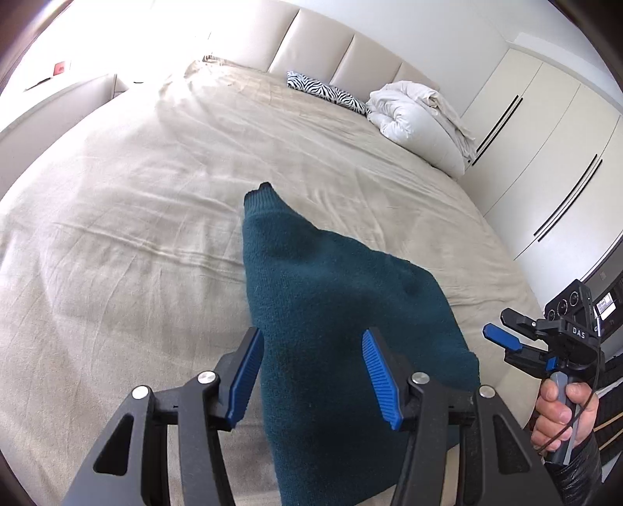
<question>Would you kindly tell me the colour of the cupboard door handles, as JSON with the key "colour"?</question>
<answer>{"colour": "black"}</answer>
<question>How far into the scene is the wide bed located at (136, 241), counting from the camera? Tell me briefly.</question>
<answer>Around 6.4 inches.</answer>
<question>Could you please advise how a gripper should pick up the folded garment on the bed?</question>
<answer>Pinch a fold of the fabric gently but firmly and lift it slowly, without catching the bed sheet underneath.</answer>
<question>I'd like the distance from the camera to the zebra-striped pillow located at (327, 91). Tell me briefly.</question>
<answer>It's about 47.1 inches away.</answer>
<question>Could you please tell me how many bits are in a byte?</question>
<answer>Eight bits</answer>
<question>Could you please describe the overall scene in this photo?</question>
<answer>The photo shows a bedroom with a large bed, seen from above a pair of gripper jaws. A piece of folded fabric lies on the bed, with a patterned pillow and a bundle of bedding near the headboard. On the right there are tall cupboards, and a person's hand is holding a gripper device.</answer>
